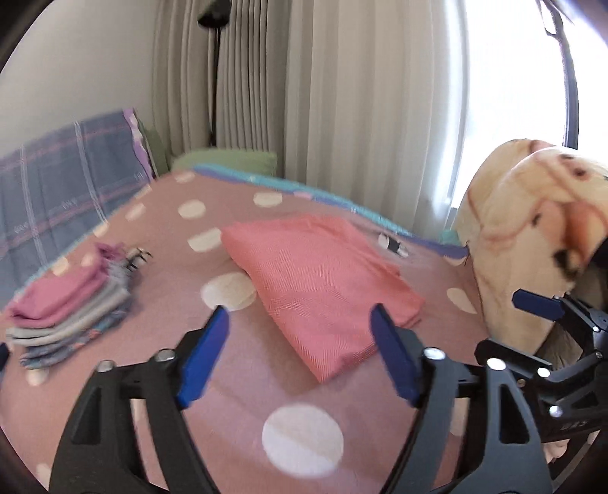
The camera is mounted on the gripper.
Operator: Say how far the spot at 458,211 is from the spot at 160,108.
A: 885 millimetres B: 1536 millimetres C: 2665 millimetres
Robot: B
Operator: How far off is the spot at 160,108 from whoever took this picture?
A: 352 millimetres B: 1023 millimetres C: 206 millimetres D: 600 millimetres
Robot: B
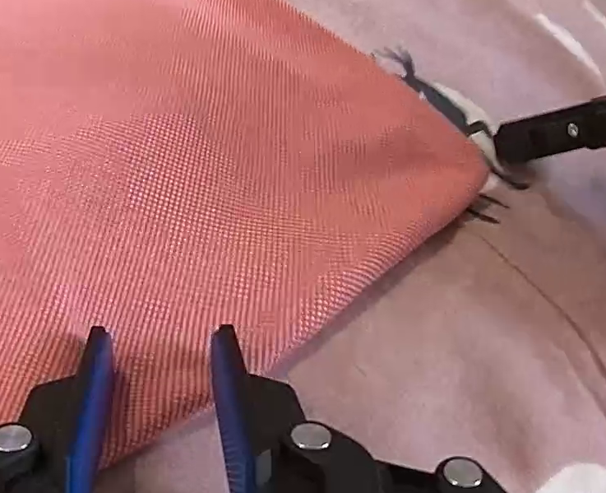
Operator: Say how far the spot at 528,414 is from the spot at 29,407.
A: 44 millimetres B: 139 millimetres C: 78 millimetres D: 25 millimetres
Robot: B
Operator: How far off is the spot at 321,488 from whoever took this picture?
A: 73 millimetres B: 146 millimetres
Robot: A
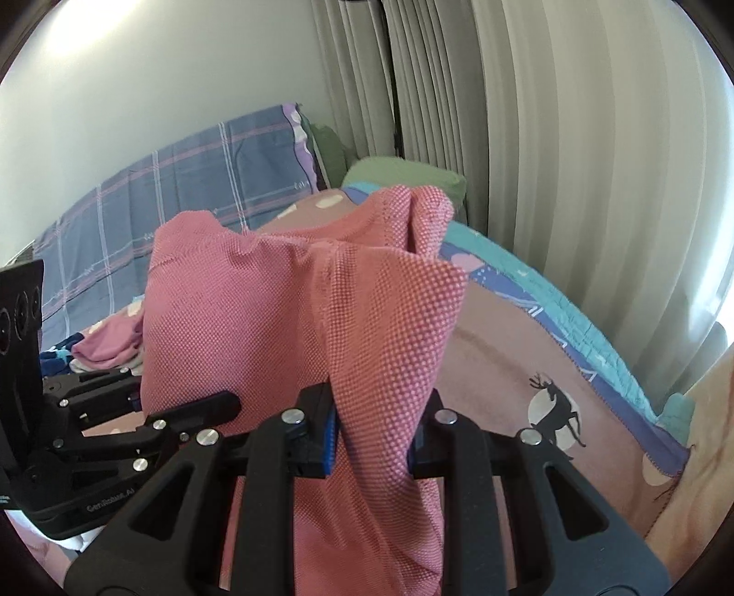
Operator: Say how far the spot at 180,244 is from the spot at 404,378.
A: 1187 millimetres B: 292 millimetres C: 589 millimetres D: 145 millimetres
Robot: D
Operator: How far off is the spot at 397,488 from whoever took this picture?
A: 75 millimetres B: 53 millimetres C: 153 millimetres D: 107 millimetres
Robot: A
